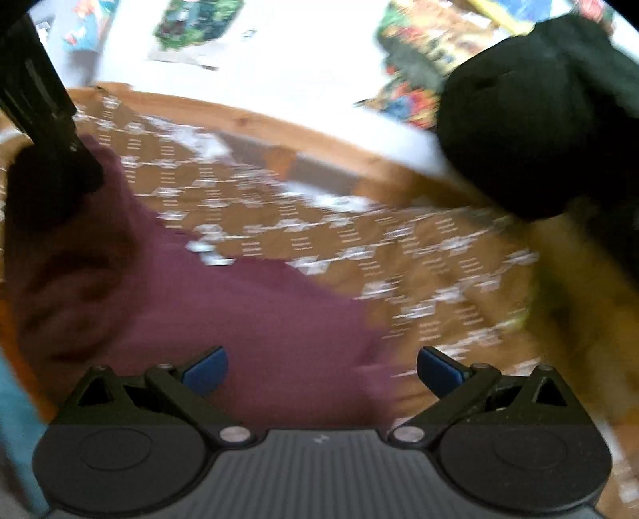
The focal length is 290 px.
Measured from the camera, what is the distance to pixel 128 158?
402 millimetres

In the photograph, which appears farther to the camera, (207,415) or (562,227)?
(562,227)

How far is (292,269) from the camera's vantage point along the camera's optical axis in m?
0.355

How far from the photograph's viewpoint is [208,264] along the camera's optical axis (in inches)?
12.70

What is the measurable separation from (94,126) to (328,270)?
1.557 feet

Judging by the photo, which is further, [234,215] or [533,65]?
[234,215]

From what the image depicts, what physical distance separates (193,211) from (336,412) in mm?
349

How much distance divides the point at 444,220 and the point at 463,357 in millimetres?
232

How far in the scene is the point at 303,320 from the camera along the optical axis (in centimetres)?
28.3

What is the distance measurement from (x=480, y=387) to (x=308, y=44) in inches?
28.26

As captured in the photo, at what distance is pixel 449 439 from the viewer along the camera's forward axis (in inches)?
1.95

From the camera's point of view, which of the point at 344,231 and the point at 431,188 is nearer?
the point at 344,231

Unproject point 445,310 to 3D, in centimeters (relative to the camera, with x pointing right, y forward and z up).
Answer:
(13.9, 31.7, -3.9)

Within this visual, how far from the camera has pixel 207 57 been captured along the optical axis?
538mm

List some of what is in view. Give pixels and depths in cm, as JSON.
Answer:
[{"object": "bedspread", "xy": [399, 248], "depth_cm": 40.4}, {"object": "dark bulky cloth", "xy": [539, 112], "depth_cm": 23.8}, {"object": "maroon garment", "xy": [248, 319], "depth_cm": 27.0}]

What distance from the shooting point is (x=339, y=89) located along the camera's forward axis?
1.838 feet

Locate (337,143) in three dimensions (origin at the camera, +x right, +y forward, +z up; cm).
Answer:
(2.8, 55.2, 26.7)

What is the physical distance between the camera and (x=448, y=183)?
560mm
